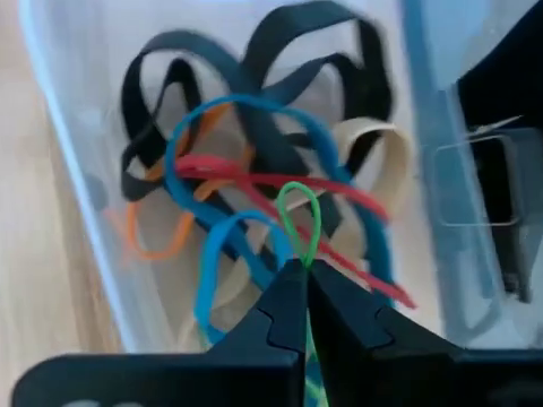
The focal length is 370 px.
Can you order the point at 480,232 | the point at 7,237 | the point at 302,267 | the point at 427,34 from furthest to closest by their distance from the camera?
the point at 427,34, the point at 480,232, the point at 7,237, the point at 302,267

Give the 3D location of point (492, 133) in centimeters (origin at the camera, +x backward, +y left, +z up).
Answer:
(-17.2, -10.4, 3.3)

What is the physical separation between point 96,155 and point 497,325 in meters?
0.225

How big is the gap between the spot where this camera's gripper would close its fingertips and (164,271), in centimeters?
6.6

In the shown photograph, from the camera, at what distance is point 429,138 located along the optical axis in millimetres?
204

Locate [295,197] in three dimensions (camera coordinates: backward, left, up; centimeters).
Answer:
(-13.2, -0.9, 0.2)

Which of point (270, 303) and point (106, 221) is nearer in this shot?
point (270, 303)

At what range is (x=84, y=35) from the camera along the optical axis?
142mm

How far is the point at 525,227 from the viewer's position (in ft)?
0.563

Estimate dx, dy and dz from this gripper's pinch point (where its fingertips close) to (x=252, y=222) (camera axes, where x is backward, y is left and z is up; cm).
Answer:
(-2.6, 1.6, 1.3)

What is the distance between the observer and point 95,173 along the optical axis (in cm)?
14.1

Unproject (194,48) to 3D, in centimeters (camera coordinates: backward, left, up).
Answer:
(-13.1, 2.8, 5.6)

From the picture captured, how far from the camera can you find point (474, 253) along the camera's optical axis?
0.651 feet

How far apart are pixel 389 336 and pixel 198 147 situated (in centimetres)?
10.8

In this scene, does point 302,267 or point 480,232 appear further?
point 480,232

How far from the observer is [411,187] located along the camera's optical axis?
201 millimetres

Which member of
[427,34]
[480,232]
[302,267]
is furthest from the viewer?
[427,34]

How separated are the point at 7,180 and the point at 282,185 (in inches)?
3.89

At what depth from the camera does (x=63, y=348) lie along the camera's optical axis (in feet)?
0.439

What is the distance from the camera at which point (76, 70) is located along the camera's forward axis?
14.0cm

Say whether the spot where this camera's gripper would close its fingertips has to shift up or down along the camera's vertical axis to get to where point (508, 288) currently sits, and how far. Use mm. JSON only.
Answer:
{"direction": "down", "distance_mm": 24}

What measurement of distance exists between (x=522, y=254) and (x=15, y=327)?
0.723 ft

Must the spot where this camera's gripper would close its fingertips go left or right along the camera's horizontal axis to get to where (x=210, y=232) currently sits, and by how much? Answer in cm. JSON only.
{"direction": "left", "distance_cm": 3.2}

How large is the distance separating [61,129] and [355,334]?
0.427ft

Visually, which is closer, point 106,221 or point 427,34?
point 106,221

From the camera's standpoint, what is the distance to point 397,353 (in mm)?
57

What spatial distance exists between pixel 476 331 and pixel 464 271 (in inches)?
1.46
